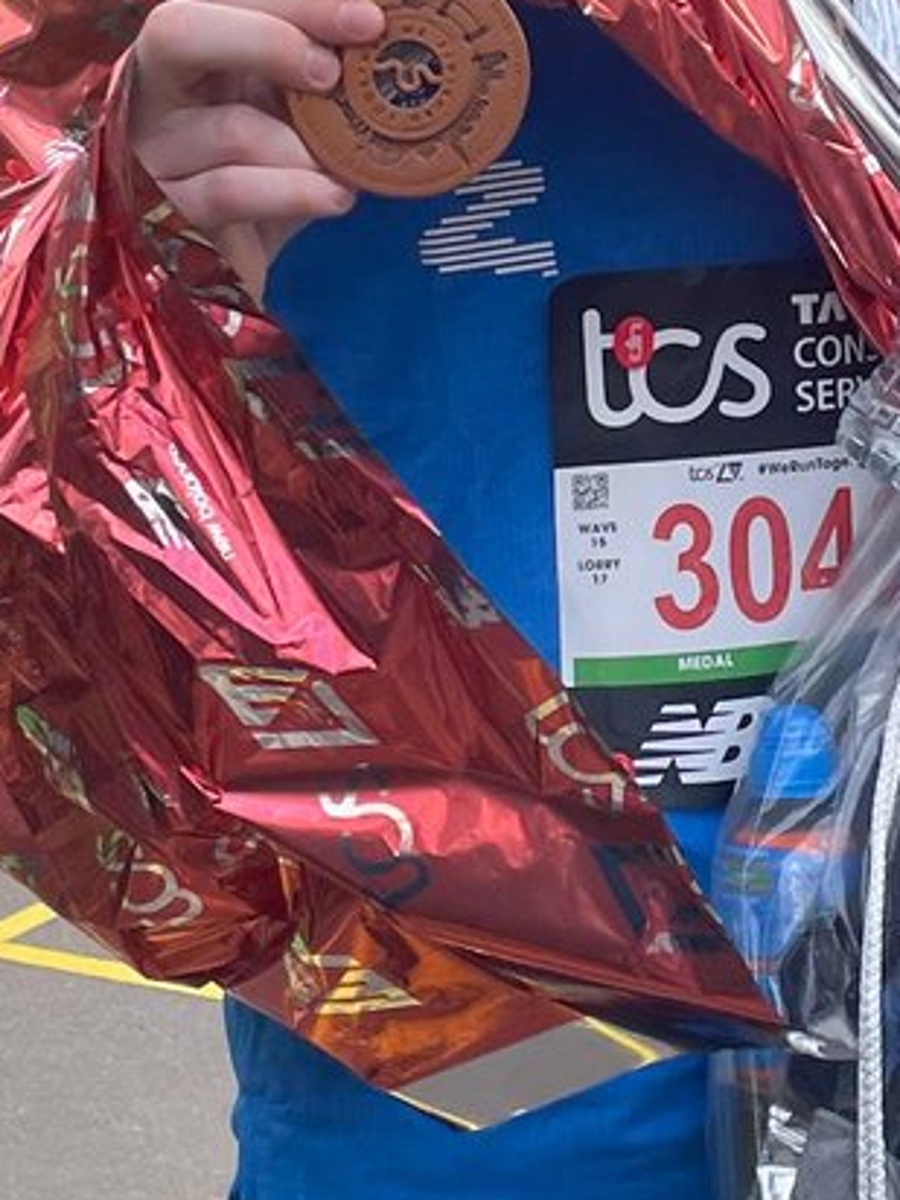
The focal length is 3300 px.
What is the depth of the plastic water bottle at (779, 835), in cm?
147.1
